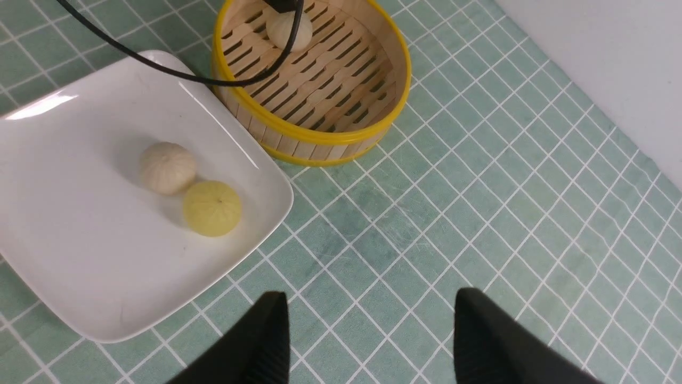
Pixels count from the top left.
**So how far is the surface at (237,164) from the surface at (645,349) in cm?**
54.2

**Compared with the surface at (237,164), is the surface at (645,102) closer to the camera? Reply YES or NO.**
NO

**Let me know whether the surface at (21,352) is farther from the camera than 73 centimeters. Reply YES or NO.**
NO

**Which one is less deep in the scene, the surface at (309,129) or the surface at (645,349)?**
surface at (309,129)

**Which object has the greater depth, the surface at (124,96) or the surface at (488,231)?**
surface at (488,231)

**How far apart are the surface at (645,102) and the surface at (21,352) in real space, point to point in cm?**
80.4

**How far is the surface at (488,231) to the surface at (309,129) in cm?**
26.1

